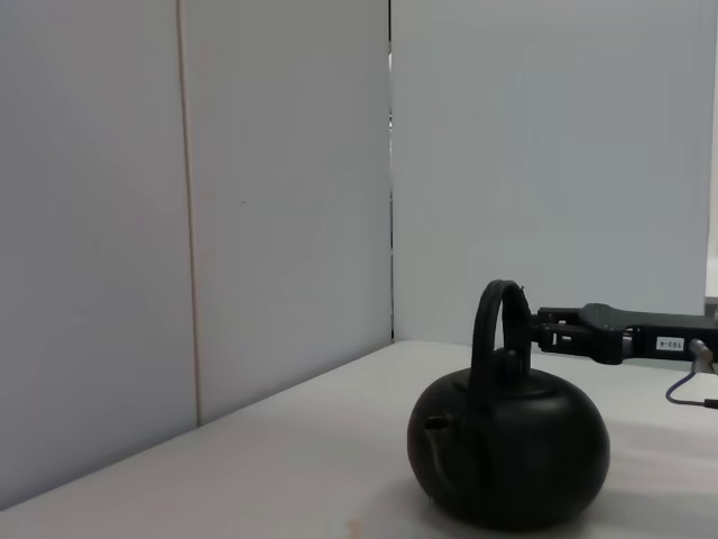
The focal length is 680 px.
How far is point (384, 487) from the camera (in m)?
0.51
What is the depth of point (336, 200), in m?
0.83
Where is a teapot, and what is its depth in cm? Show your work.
Pixel: (511, 450)
Edge pixels: (414, 474), (564, 380)
Size in the image = sqrt((564 - 414)**2 + (474 - 380)**2) = 177 px
True size ~ 11.7 cm
Distance from the camera = focal length * true size / size in the image = 680 * 11.7 / 177 = 44.9 cm
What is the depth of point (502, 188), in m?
0.87
